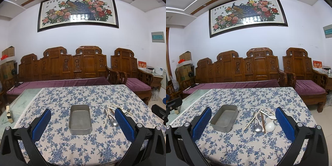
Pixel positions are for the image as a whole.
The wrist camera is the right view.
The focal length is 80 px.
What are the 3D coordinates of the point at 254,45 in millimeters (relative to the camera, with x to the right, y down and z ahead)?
(124, -765, 1457)

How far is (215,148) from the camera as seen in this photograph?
0.252 meters

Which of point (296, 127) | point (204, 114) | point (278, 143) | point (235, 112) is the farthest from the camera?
point (235, 112)

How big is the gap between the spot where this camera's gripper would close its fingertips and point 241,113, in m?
0.435

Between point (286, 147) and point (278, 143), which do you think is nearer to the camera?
point (286, 147)

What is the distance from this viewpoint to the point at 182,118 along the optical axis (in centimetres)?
42.8

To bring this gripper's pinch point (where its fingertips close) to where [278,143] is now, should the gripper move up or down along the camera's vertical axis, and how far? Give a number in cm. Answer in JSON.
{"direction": "down", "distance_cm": 23.8}

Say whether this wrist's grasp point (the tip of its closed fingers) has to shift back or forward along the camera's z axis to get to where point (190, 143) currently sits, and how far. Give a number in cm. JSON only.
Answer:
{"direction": "back", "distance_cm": 9.1}

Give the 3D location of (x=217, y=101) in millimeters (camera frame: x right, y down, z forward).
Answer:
(-303, 178, 698)

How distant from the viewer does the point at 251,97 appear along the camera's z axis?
723mm

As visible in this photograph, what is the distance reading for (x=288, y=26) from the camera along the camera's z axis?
3.876 ft

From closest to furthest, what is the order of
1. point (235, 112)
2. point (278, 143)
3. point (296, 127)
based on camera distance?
point (296, 127)
point (278, 143)
point (235, 112)

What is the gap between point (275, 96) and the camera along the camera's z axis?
2.284 feet

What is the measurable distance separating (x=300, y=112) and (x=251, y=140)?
1.226 feet

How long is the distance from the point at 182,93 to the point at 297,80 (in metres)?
2.470

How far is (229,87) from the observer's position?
53.45 inches

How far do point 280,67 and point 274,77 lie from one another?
278mm

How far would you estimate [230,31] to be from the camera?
4.672ft

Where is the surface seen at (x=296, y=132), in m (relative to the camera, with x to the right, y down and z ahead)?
(0.051, 0.051, 0.060)

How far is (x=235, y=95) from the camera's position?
0.782m

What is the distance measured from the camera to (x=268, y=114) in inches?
19.17

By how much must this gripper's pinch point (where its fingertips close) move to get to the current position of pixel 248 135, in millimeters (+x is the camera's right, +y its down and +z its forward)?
(9, 229, 213)

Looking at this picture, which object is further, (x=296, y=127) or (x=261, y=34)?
(x=261, y=34)

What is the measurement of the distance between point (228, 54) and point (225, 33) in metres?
0.539

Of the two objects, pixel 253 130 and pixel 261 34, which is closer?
pixel 253 130

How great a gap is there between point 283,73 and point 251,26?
117.7 cm

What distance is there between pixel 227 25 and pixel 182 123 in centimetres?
191.6
